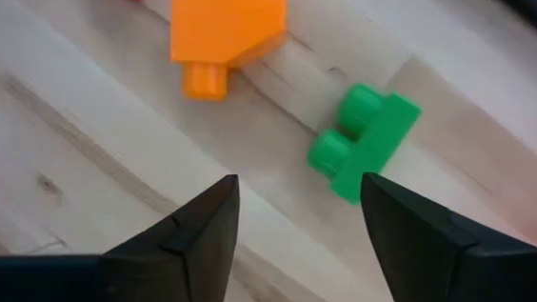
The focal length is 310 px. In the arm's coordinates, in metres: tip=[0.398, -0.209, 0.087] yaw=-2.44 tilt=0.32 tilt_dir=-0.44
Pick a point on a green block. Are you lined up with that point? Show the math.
Green block: pixel (351, 152)
Spot straight below the gripper: (312, 160)
Offset right in the image ≈ 0.022 m
Offset up in the image ≈ 0.005 m
Image right, in the arm's axes = (cos(yaw), sin(yaw)) = (cos(-2.44), sin(-2.44)) = (-0.764, -0.645)
Image up, in the arm's axes = (-sin(yaw), cos(yaw)) = (0.645, -0.764)
Move = offset right * image right + offset up * image up = 0.022 * (-0.764, -0.645) + 0.005 * (0.645, -0.764) = (-0.014, -0.018) m
New position = tip + move = (0.398, -0.209) + (-0.014, -0.018) = (0.384, -0.227) m
Distance to move = sqrt((-0.014)^2 + (-0.018)^2) = 0.023 m
Lined up (within 0.02 m)? 0.023 >= 0.02, so no
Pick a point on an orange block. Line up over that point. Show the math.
Orange block: pixel (228, 25)
Spot straight below the gripper: (312, 160)
Offset right in the image ≈ -0.045 m
Offset up in the image ≈ 0.075 m
Image right, in the arm's axes = (cos(yaw), sin(yaw)) = (cos(-2.44), sin(-2.44)) = (-0.764, -0.645)
Image up, in the arm's axes = (-sin(yaw), cos(yaw)) = (0.645, -0.764)
Move = offset right * image right + offset up * image up = -0.045 * (-0.764, -0.645) + 0.075 * (0.645, -0.764) = (0.083, -0.028) m
New position = tip + move = (0.398, -0.209) + (0.083, -0.028) = (0.481, -0.237) m
Distance to move = sqrt(0.083^2 + (-0.028)^2) = 0.088 m
Lined up to begin with (within 0.02 m)? 0.088 >= 0.02, so no
